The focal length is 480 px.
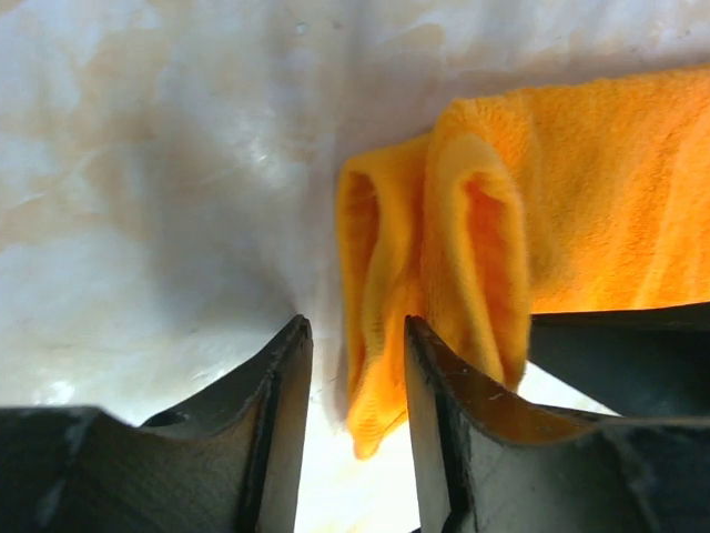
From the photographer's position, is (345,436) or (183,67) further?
(345,436)

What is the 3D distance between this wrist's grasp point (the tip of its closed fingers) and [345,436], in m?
0.067

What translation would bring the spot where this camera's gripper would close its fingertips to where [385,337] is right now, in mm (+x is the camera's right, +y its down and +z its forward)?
(9, 2, -3)

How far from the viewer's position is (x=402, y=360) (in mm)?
156

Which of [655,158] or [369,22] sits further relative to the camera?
[655,158]

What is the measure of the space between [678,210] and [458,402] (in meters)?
0.187

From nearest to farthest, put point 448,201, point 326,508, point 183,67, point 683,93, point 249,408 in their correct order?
point 249,408 → point 183,67 → point 448,201 → point 683,93 → point 326,508

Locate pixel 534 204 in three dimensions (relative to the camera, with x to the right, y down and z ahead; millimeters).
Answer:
(60, -21, 161)

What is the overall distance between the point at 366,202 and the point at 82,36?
77 mm

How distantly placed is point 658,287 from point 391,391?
0.518ft

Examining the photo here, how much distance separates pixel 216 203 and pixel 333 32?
0.049 meters

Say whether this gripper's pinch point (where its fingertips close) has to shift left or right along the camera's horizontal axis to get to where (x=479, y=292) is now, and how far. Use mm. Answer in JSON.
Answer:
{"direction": "right", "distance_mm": 34}

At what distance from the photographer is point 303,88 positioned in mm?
116

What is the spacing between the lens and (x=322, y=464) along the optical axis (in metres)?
0.196

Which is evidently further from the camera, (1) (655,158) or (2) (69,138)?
(1) (655,158)

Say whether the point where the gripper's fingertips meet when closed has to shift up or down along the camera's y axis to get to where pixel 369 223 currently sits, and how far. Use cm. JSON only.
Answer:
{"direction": "up", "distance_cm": 3.2}

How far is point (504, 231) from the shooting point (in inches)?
5.20

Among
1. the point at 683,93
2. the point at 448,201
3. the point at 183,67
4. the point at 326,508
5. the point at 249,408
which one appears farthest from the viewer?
the point at 326,508

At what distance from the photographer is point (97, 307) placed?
0.114 meters

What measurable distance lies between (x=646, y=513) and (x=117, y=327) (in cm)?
11.8

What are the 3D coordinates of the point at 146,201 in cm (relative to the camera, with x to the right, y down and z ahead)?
(-4.7, -1.5, 10.9)

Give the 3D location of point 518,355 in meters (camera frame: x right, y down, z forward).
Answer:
(0.048, 0.026, 0.141)

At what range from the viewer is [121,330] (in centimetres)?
12.0

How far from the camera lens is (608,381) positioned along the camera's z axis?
0.146 metres

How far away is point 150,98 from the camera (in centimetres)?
9.9

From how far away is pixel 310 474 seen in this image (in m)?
0.195

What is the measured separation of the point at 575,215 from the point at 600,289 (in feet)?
0.161
